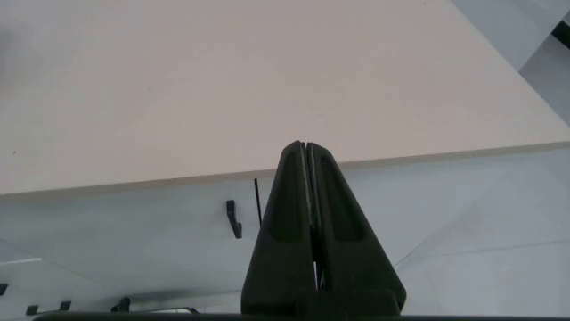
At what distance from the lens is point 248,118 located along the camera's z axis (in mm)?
381

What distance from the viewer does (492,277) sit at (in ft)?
3.524

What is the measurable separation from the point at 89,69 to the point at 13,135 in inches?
5.27

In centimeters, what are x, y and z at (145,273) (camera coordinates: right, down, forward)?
(-31.0, 24.9, 64.8)

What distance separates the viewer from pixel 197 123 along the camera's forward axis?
0.373 meters

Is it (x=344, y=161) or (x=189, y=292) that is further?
(x=189, y=292)

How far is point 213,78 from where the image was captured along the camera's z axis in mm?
424

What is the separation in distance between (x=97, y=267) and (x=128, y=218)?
10.11 inches

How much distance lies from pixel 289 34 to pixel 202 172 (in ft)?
0.989

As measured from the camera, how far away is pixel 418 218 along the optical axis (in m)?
0.522

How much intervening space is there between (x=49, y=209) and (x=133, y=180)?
133 mm

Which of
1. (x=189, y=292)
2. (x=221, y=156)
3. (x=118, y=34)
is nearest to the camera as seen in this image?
(x=221, y=156)

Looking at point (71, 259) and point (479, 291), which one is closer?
point (71, 259)

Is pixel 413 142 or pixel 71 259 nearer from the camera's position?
pixel 413 142

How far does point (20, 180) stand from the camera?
314mm

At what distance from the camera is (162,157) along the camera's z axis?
34.2cm

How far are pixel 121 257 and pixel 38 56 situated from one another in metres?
0.364

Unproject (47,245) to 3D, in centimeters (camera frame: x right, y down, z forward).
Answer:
(-37.1, 13.1, 45.2)

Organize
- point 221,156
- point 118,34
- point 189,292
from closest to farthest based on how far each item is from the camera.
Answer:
point 221,156, point 118,34, point 189,292

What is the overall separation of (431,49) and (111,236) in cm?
60.4

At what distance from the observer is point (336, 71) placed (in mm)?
442

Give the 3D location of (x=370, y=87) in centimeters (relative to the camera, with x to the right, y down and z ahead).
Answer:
(12.6, -10.8, 42.2)

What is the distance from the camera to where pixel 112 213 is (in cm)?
39.0
